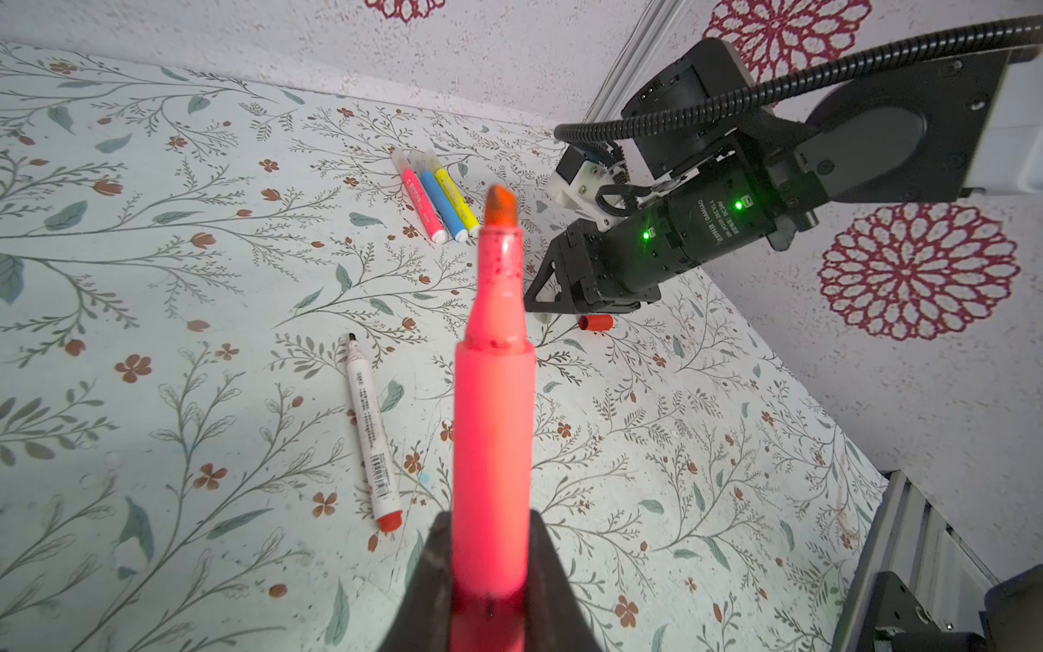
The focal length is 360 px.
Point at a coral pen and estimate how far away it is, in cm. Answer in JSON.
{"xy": [494, 351], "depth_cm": 6.3}
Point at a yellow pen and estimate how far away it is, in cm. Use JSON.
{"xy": [432, 161], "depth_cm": 46.3}
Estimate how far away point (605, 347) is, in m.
0.403
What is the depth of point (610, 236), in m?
0.300
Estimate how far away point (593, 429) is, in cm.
33.3
